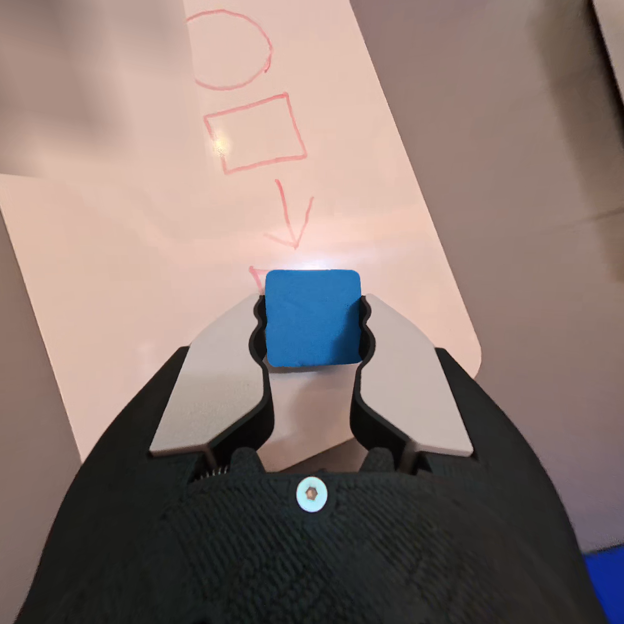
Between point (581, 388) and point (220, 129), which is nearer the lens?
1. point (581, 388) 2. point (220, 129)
2. point (220, 129)

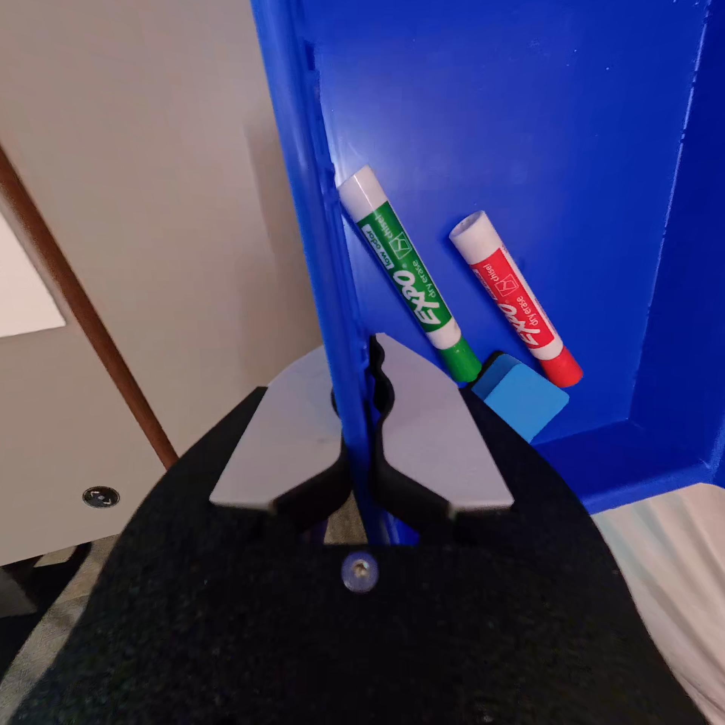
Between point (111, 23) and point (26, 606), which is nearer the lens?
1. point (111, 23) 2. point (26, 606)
1. point (111, 23)

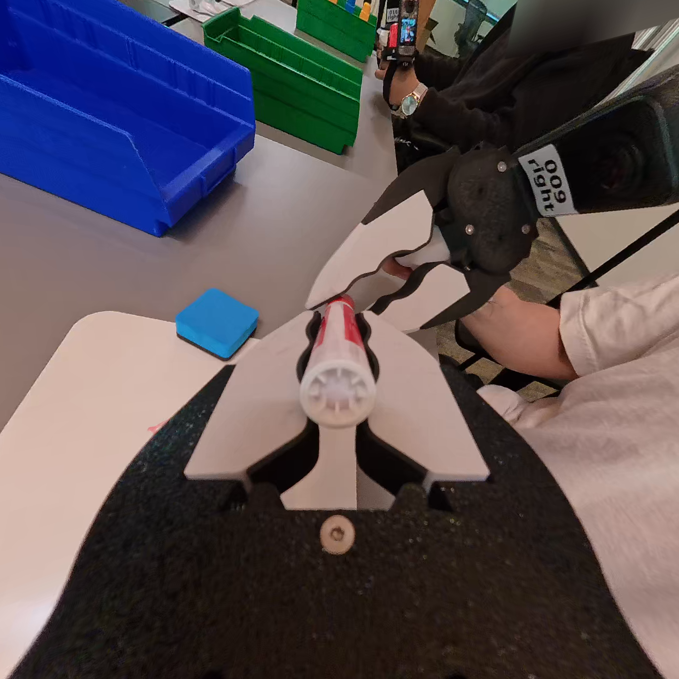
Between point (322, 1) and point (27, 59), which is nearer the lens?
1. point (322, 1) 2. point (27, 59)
2. point (27, 59)

